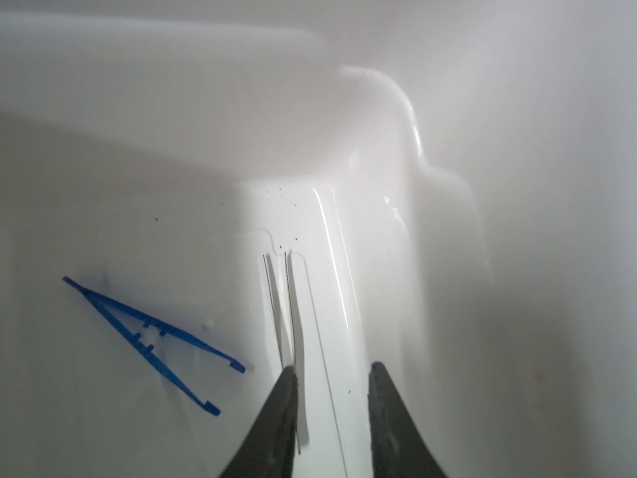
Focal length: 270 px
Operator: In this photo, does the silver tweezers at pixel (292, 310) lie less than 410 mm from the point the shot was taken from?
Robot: Yep.
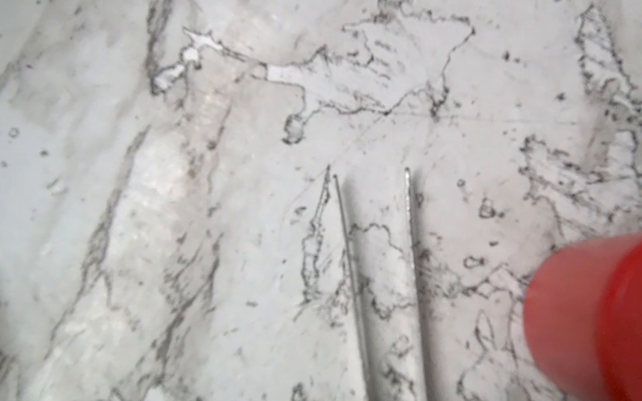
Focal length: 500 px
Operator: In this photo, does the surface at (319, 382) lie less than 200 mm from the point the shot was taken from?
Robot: Yep.
